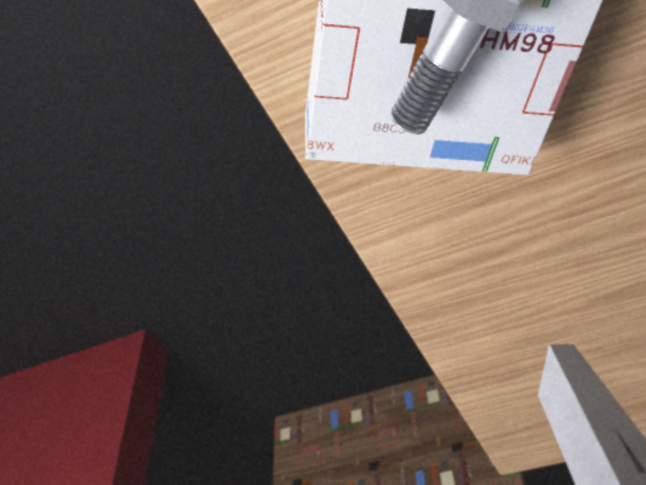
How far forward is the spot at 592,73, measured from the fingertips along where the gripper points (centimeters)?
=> 25.4
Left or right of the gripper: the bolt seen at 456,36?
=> right
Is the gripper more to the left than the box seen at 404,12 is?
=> Yes.
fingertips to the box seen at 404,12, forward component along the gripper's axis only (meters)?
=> 0.203
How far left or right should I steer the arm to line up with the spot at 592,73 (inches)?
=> right: 6.6
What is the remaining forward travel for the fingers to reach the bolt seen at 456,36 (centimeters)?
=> 17.9
